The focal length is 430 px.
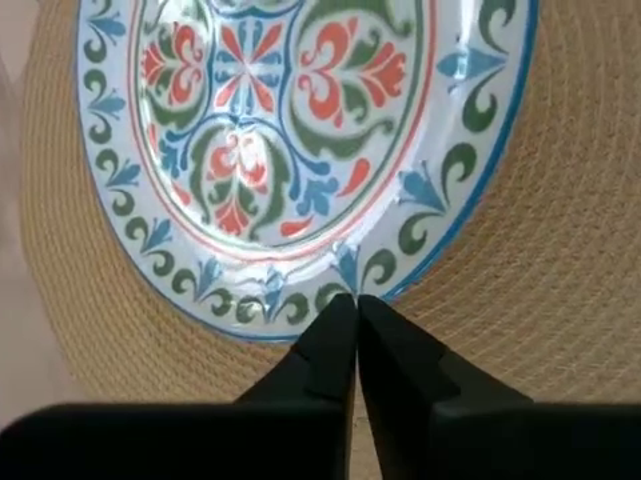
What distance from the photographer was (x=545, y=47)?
5.90 inches

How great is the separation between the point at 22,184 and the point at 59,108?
0.052 meters

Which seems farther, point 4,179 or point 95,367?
point 4,179

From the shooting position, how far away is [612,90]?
0.142m

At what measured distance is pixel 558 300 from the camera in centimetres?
14.4

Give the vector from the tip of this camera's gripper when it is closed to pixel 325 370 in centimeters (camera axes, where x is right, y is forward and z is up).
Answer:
(-1.0, -4.3, -0.1)

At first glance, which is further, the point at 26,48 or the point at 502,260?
the point at 26,48

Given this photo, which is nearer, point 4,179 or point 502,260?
point 502,260

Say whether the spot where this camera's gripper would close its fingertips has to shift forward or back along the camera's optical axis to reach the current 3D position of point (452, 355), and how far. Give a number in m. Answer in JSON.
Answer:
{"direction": "back", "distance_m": 0.038}

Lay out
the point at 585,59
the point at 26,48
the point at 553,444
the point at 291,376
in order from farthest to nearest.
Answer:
the point at 26,48, the point at 585,59, the point at 291,376, the point at 553,444

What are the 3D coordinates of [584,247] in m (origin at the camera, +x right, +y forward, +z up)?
(0.087, 0.142, -0.002)

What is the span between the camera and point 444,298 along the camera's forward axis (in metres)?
0.159

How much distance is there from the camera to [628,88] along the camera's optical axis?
0.461ft

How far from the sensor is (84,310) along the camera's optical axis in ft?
0.762

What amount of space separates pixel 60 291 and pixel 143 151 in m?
0.123

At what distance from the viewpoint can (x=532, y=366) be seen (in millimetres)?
145

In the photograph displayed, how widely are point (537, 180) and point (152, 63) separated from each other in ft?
0.479

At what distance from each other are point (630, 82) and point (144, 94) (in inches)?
6.72

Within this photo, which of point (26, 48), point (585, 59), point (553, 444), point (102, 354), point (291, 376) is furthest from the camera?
point (26, 48)

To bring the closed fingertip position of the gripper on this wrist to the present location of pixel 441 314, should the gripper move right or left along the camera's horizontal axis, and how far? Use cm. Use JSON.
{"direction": "right", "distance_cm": 3.3}

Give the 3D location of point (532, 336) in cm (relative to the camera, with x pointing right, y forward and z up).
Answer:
(7.1, 14.6, -3.3)

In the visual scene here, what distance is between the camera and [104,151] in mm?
171

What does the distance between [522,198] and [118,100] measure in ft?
0.508

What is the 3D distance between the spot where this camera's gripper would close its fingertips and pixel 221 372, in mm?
107

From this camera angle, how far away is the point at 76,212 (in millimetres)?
237

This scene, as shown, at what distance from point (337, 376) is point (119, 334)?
0.632 feet

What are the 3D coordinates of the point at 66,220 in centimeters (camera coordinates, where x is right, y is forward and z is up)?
(-14.1, 24.0, 1.1)
